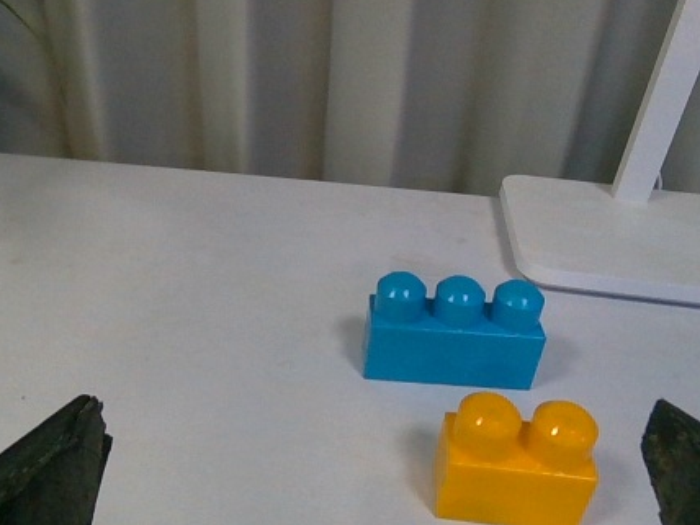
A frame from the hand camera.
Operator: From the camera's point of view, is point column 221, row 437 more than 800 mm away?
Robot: no
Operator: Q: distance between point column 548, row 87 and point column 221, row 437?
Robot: 446 mm
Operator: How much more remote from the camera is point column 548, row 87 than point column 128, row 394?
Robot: 264 mm
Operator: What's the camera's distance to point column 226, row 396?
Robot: 348 mm
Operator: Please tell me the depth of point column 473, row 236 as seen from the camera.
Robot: 528 mm
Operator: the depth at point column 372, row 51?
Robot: 594 mm
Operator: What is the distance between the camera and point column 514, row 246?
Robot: 492 mm
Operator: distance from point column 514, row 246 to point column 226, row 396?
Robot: 251 mm
